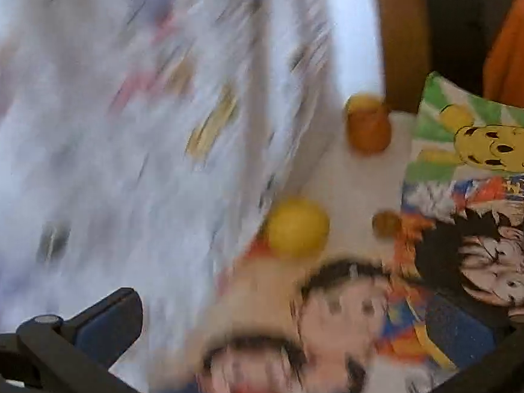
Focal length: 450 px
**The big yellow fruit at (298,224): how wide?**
About 5.9cm.

